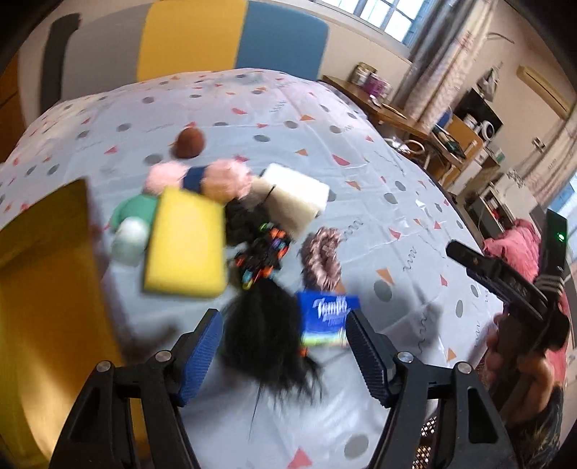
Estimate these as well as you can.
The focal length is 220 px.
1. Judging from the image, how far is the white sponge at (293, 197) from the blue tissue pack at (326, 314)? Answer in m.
0.136 meters
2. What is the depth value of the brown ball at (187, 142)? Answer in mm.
268 millimeters
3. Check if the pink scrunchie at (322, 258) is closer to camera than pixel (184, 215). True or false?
false
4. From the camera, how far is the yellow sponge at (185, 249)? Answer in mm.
173 millimeters
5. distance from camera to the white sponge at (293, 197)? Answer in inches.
9.9 inches
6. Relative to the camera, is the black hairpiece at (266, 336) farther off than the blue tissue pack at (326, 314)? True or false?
false
